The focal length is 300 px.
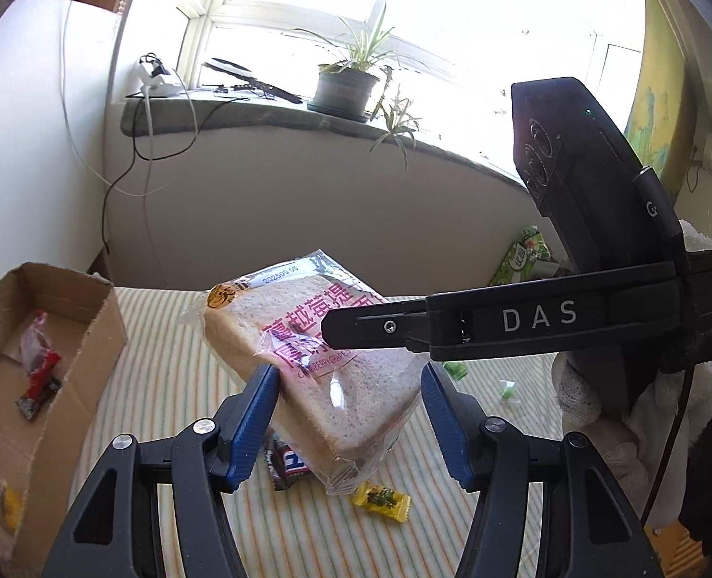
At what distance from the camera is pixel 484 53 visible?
1.132 metres

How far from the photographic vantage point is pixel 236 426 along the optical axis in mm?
72

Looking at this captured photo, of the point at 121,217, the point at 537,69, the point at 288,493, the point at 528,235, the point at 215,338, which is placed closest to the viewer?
the point at 215,338

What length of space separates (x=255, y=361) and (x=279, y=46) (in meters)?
1.359

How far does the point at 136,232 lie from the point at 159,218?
0.226 feet

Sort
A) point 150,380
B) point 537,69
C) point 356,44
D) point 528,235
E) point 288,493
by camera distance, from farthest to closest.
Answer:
point 537,69 → point 528,235 → point 356,44 → point 150,380 → point 288,493

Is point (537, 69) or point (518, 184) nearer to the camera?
point (518, 184)

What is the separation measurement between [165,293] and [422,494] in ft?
1.087

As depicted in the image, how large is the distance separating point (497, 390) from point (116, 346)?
1.332ft

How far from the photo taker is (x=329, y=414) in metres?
0.111

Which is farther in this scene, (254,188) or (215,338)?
(254,188)

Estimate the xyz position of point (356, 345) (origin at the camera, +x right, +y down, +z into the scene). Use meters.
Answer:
(0.000, 0.023, 0.119)

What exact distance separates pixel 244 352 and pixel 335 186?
1.809 feet

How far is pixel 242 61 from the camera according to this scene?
907mm

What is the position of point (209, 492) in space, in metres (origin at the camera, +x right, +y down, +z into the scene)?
(-0.031, 0.043, 0.046)

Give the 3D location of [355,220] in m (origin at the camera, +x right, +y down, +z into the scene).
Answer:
(-0.001, -0.160, 0.679)

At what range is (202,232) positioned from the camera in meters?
0.567

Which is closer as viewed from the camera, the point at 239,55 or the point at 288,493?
the point at 288,493

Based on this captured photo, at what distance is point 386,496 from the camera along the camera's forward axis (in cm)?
18.2

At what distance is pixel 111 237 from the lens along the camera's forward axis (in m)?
0.491

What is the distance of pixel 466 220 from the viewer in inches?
31.10

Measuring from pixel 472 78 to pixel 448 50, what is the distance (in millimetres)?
197

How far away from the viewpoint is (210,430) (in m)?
0.068
